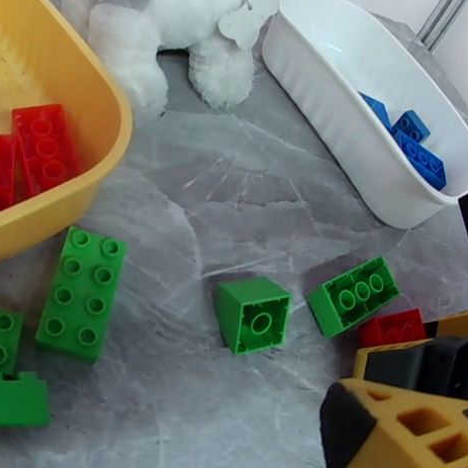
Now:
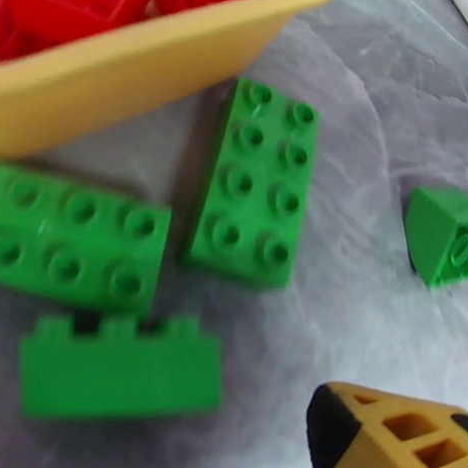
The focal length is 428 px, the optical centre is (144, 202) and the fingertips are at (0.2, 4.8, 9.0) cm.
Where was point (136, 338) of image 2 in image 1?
[0, 381]
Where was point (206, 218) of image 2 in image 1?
[43, 317]
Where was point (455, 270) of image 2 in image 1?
[263, 339]
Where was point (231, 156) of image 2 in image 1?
[59, 279]
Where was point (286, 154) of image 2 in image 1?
[95, 275]
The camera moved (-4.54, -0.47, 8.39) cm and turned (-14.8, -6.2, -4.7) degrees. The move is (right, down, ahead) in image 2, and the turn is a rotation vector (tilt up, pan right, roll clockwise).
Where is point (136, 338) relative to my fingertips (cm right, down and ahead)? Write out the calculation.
Match in image 1: (0, 381)
Lens distortion: too large to triangulate
Estimated depth ≈ 9.7 cm
Right of the camera = (x − centre x) × depth / focal length = (136 − 144) × 9.7 / 428 = -0.2 cm
Down from the camera = (y − centre y) × depth / focal length = (338 − 202) × 9.7 / 428 = 3.1 cm
Offset = (right, down, depth) − fingertips = (-0.2, 3.1, 9.7) − (0.2, 4.8, 9.0) = (-0.4, -1.7, 0.7) cm
If I closed now, would that point be between the fingertips? maybe
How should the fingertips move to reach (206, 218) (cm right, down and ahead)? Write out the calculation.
Match in image 1: (43, 317)
Lens distortion: small
Without the rotation = (43, 317) rotated by (14.8, 6.2, 4.7) degrees = (89, 196)
Shift in x = 89 − 206 = -117 px
Pixels from centre = 89 − 144 = -55 px
Depth = (focal length × move right − pixels from centre × move ahead) / shift = (428 × (-4.54) − (-55) × 8.39) / (-117) = (-1943.12 − (-461.45)) / (-117) = -1481.67 / (-117) = 12.7 cm
Right of the camera = (x − centre x) × depth / focal length = (206 − 144) × 12.7 / 428 = 1.8 cm
Down from the camera = (y − centre y) × depth / focal length = (218 − 202) × 12.7 / 428 = 0.5 cm
Offset = (right, down, depth) − fingertips = (1.8, 0.5, 12.7) − (0.2, 4.8, 9.0) = (1.6, -4.3, 3.7) cm
If I closed now, would that point be between the fingertips? no
